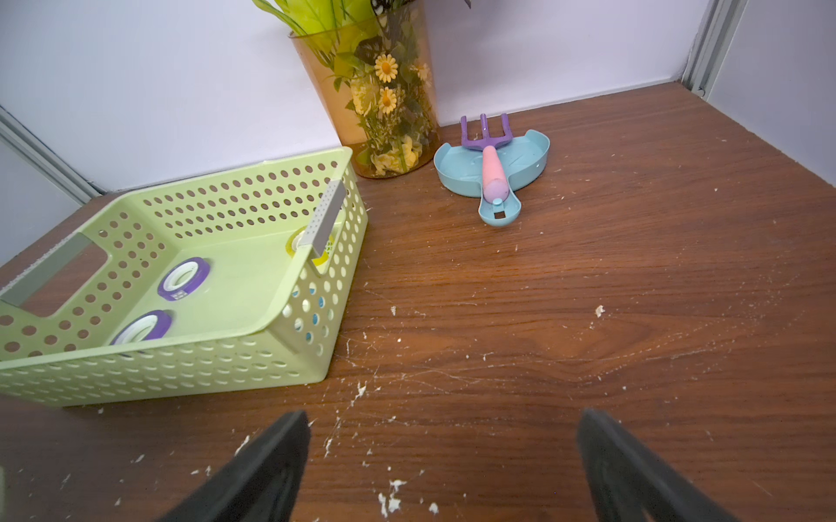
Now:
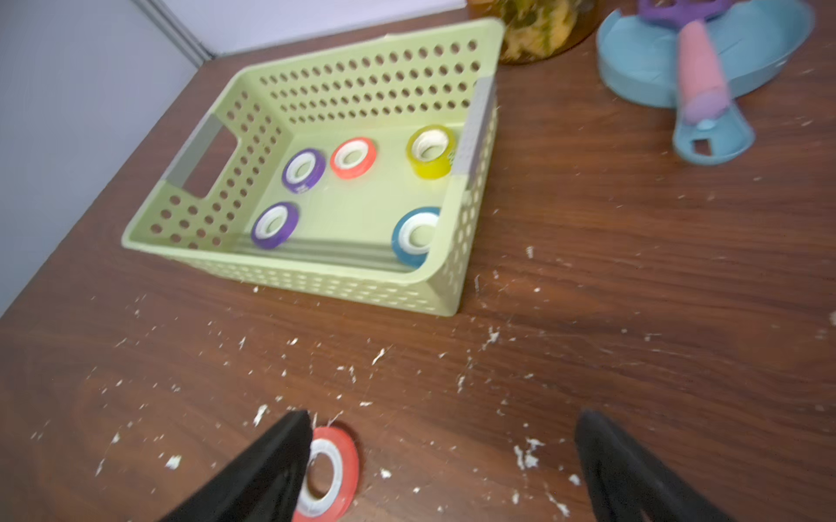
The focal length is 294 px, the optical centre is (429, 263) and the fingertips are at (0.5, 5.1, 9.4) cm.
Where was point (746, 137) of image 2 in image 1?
[519, 205]
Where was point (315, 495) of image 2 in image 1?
out of view
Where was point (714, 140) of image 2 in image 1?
[506, 211]
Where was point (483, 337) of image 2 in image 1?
[352, 394]
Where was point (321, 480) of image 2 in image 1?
out of view
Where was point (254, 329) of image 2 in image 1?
[87, 458]
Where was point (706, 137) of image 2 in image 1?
[502, 210]
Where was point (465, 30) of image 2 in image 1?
[326, 154]
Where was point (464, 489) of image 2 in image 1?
out of view
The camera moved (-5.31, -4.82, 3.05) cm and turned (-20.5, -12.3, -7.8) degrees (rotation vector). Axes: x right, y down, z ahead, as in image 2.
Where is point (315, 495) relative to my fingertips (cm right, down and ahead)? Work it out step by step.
In image 1: out of view, so can't triangulate
Depth: about 20.1 cm
Right of the camera: about -7.9 cm
Down from the camera: about 14.9 cm
Offset = (right, down, depth) - fingertips = (-7.9, 14.9, 20.1) - (0.5, 5.1, 9.4) = (-8.4, 9.8, 10.7) cm
Would the fingertips close on that exact spot? no
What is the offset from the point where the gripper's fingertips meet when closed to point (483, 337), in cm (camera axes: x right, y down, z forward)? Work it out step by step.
In image 1: (352, 394)
Lens distortion: small
With the camera's turn undone = (352, 394) rotated by (20.5, 12.3, 7.8) degrees = (412, 273)
Parallax in x = 412 - 483 = -71 px
Pixels from centre = 412 - 429 = -17 px
Depth = (focal length * move right - pixels from centre * move ahead) / parallax = (294 * (-5.31) - (-17) * 3.05) / (-71) = (-1561.14 - (-51.85)) / (-71) = -1509.29 / (-71) = 21.3 cm
Right of the camera: about 3.9 cm
Down from the camera: about 5.1 cm
Offset = (right, down, depth) - fingertips = (3.9, 5.1, 21.3) - (0.5, 5.1, 9.4) = (3.4, 0.0, 11.9) cm
Would the fingertips close on that exact spot? no
